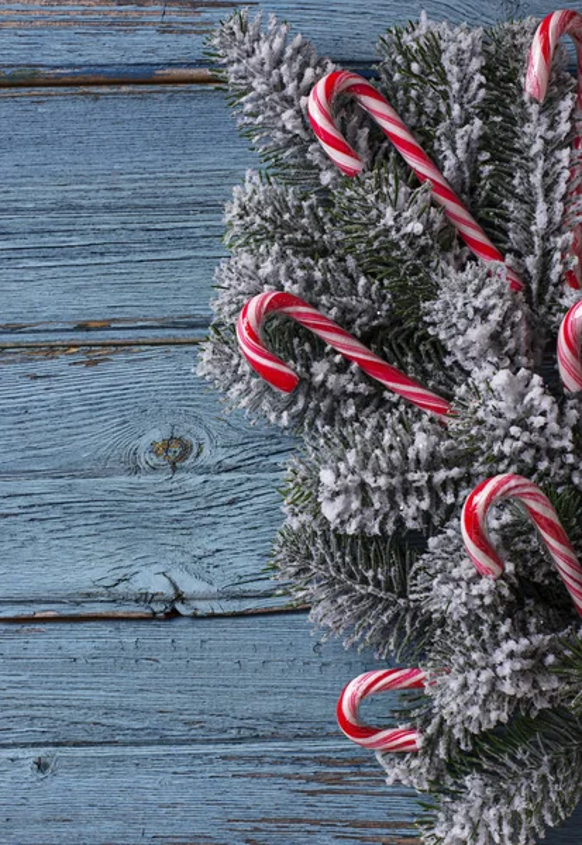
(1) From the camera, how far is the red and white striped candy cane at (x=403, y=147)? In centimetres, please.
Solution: I'd say 66.9 centimetres.
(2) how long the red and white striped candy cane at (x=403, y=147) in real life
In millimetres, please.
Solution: Roughly 130 millimetres.
